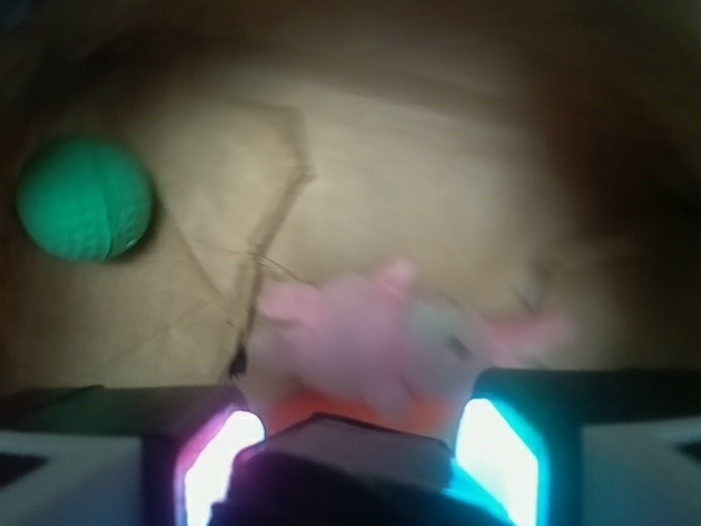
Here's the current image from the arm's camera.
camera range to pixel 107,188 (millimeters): 115
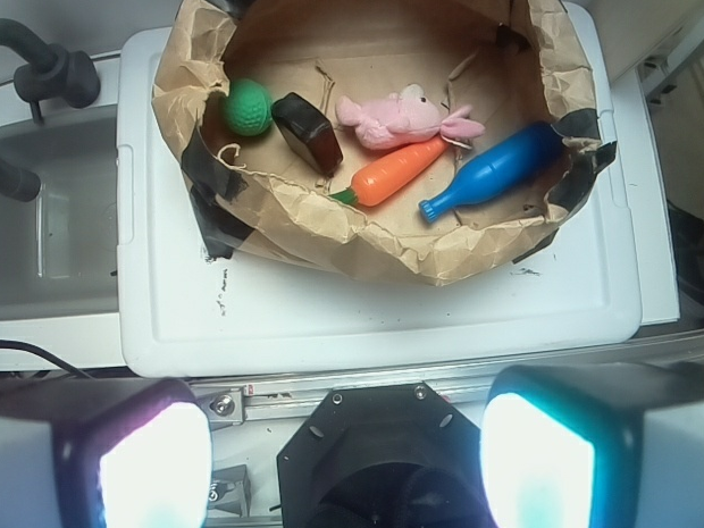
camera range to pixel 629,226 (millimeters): 300
